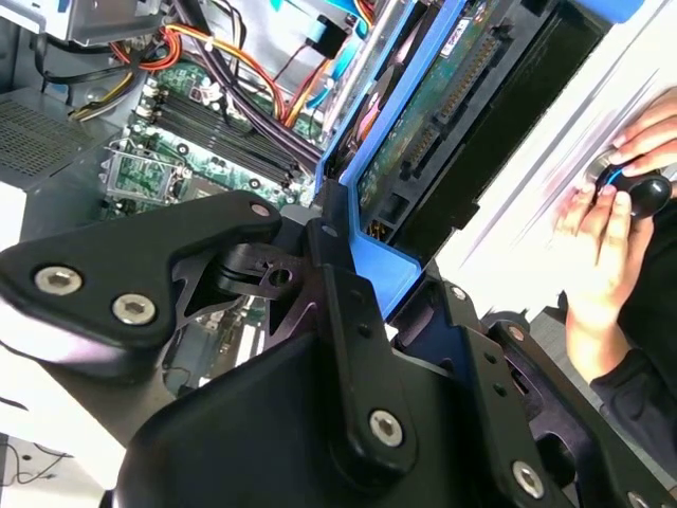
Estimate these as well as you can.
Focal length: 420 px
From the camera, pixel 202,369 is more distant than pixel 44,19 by 7.7in.
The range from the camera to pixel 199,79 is 14.6in.
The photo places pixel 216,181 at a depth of 16.5in.
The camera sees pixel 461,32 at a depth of 4.5in.
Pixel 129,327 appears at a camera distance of 2.5in.
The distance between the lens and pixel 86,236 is 2.9in.
